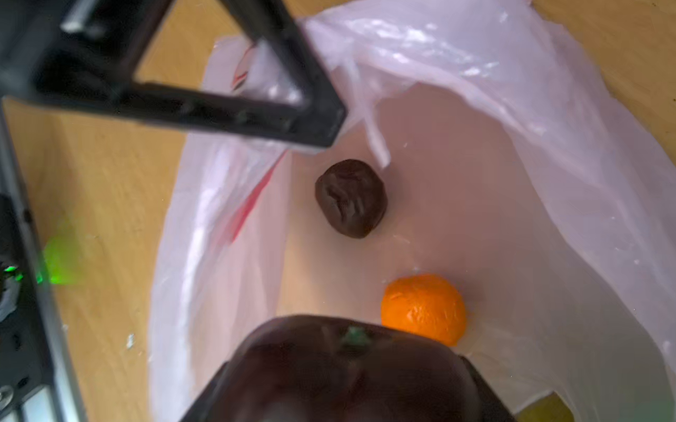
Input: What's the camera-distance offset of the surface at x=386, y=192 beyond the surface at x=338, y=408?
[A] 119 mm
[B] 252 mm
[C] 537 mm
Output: [B]
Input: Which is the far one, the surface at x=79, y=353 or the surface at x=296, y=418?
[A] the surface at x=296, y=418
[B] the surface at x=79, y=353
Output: [B]
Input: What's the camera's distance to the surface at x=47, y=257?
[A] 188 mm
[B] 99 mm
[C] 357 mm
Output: [C]
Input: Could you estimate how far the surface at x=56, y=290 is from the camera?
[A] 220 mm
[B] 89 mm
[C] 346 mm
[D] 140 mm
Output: [C]
